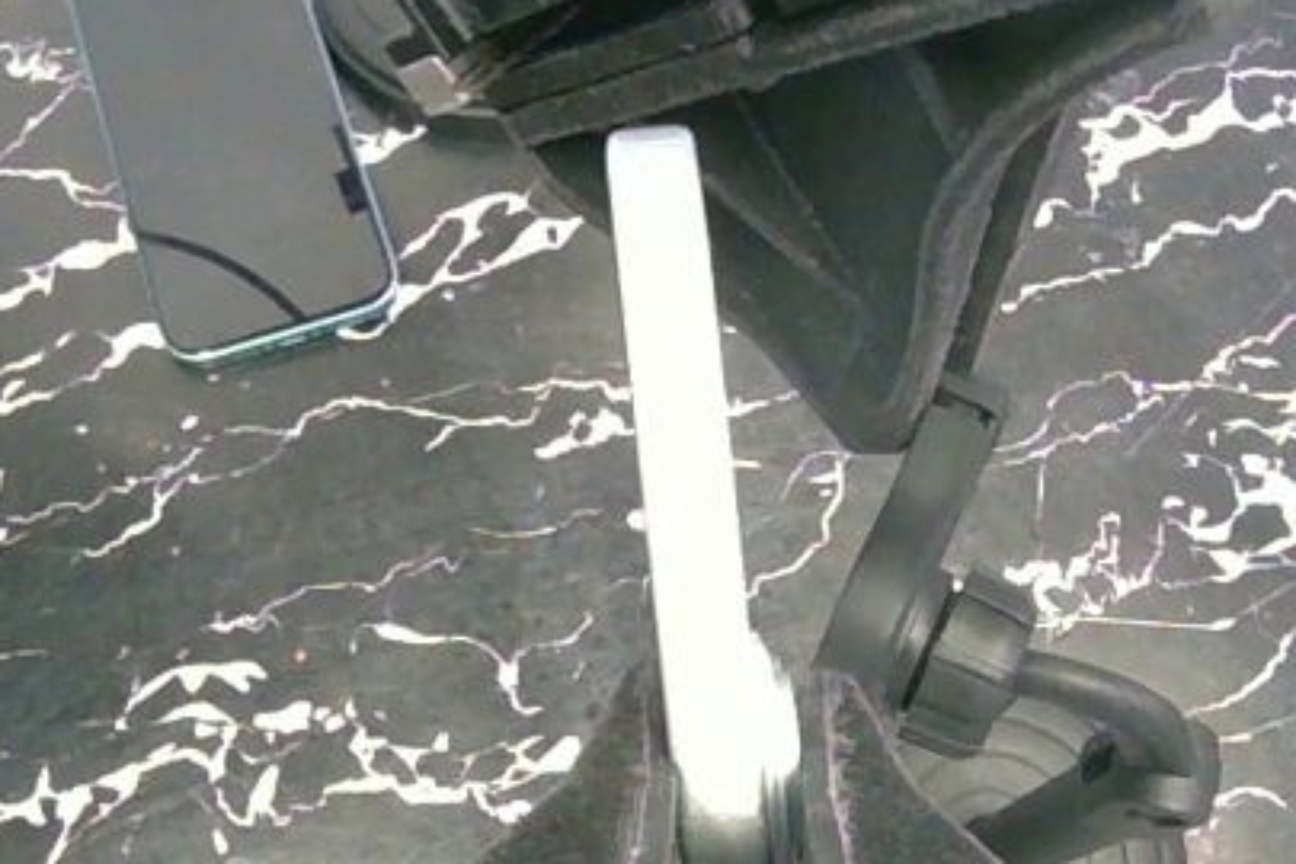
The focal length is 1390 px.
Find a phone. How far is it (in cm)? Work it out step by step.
Position in the image: (248, 193)
Edge pixels: (120, 175), (344, 108)
Apparent size = √((344 − 120)² + (175 − 108)²) = 234 px
Real size ≈ 7.1 cm
Distance = focal length × real size / apparent size = 1390 × 7.1 / 234 = 42.2 cm
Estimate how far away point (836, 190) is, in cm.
17.2
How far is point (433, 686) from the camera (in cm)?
38.2
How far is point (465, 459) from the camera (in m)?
0.405
